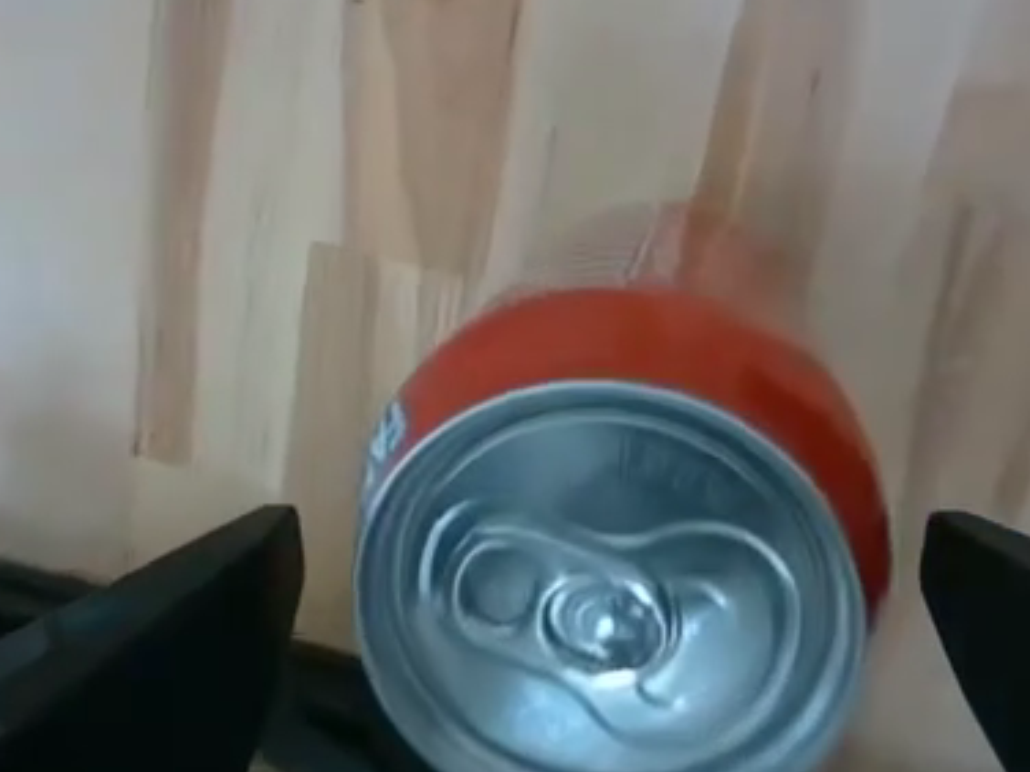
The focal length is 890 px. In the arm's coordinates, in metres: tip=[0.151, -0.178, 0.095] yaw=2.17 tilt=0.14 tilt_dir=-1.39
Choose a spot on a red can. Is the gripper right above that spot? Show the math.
Red can: at (614, 587)
Where the gripper would land: (615, 545)
Offset right in the picture ≈ 0.000 m
Offset up in the picture ≈ 0.006 m, ignoring height (the point only appears below the landing spot because of the viewpoint)
Picture right, in the arm's axes = (cos(yaw), sin(yaw)) = (cos(2.17), sin(2.17)) = (-0.564, 0.826)
Picture up, in the arm's axes = (-sin(yaw), cos(yaw)) = (-0.826, -0.564)
Move = offset right × picture right + offset up × picture up = 0.000 × (-0.564, 0.826) + 0.006 × (-0.826, -0.564) = (-0.005, -0.003) m
New position = tip + move = (0.151, -0.178) + (-0.005, -0.003) = (0.146, -0.181) m
Distance to move = √((-0.005)² + (-0.003)²) = 0.006 m
Lined up (within 0.02 m)? 0.006 < 0.02, so yes
